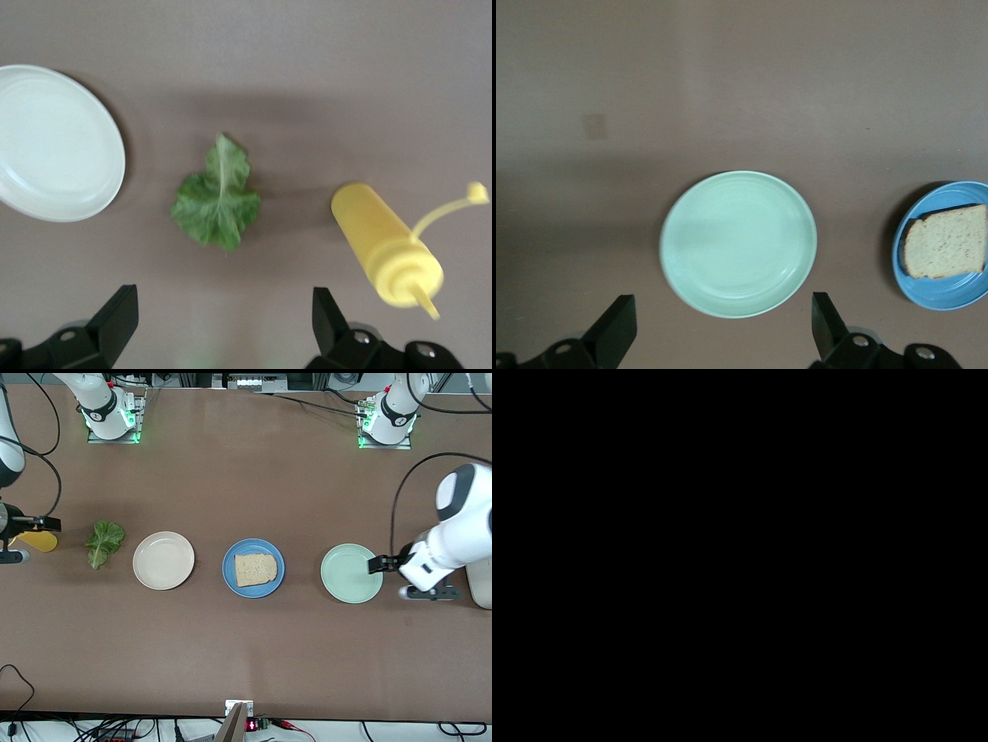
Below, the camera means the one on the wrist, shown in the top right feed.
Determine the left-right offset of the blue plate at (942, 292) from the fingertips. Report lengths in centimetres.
31.5 centimeters to the right
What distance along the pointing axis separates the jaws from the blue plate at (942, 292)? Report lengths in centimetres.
28.1 centimeters
